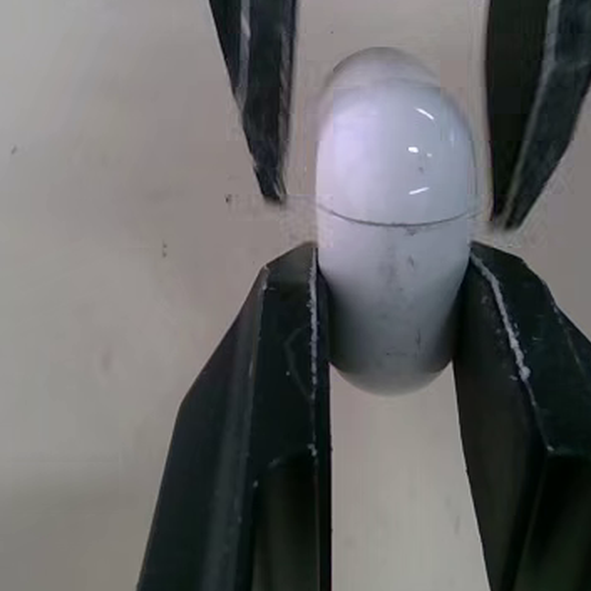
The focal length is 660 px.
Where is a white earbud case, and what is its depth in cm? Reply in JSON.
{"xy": [392, 238], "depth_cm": 7.4}
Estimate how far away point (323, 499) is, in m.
0.063
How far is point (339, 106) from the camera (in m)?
0.082
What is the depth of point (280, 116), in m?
0.099
